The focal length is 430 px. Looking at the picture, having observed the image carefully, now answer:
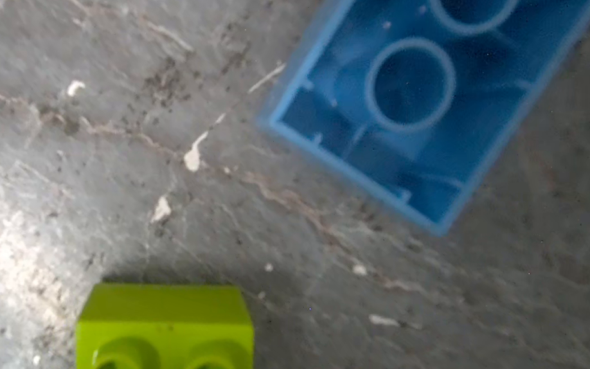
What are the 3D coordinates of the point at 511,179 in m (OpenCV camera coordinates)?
(0.041, -0.001, 0.105)

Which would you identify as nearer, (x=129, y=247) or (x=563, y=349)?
(x=129, y=247)

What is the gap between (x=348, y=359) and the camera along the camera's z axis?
0.337 ft

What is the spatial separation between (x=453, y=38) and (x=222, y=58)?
4.0 centimetres

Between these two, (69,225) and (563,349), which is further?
(563,349)

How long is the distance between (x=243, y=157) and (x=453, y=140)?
0.037 meters

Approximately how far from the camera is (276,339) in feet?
0.323

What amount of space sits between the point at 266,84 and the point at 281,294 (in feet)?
0.139

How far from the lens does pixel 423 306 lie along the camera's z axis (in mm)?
105

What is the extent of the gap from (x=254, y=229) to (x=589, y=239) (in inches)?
2.68

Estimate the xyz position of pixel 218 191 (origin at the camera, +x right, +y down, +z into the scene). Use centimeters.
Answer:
(-1.7, 0.2, 9.1)

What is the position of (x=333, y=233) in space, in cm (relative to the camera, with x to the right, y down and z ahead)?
(0.7, 1.0, 9.8)

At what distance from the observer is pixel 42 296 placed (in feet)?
0.278

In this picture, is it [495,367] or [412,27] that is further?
[495,367]

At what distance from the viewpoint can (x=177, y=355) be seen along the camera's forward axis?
7.3 cm

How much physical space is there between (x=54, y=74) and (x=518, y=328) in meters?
0.111

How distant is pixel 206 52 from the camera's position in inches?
3.43

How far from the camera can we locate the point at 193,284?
0.092 meters

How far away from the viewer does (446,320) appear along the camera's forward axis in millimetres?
106

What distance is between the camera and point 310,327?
3.93 inches
